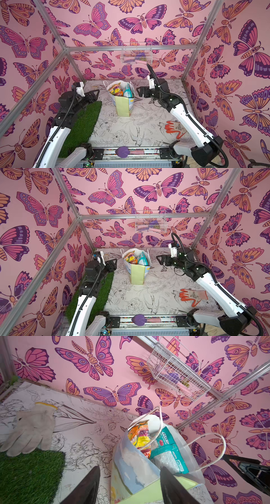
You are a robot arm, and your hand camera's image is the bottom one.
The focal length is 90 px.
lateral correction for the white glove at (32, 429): Left
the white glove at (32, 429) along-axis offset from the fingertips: 226 millimetres
